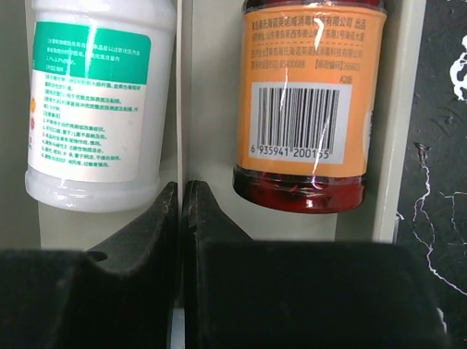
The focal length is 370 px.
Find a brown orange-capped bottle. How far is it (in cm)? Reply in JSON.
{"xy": [315, 15], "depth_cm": 12.1}
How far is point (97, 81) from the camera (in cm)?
11.1
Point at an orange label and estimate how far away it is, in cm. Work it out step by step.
Location: (311, 56)
Edges: (306, 174), (315, 6)
Size in the image = √((315 − 306)² + (174 − 6)²) = 168 px
Actual size ≈ 5.7 cm
Depth = focal length × actual size ÷ size in the image = 370 × 5.7 ÷ 168 = 12.6 cm
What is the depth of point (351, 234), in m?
0.170
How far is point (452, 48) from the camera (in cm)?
24.1
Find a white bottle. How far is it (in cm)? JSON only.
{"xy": [104, 9], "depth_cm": 11.0}
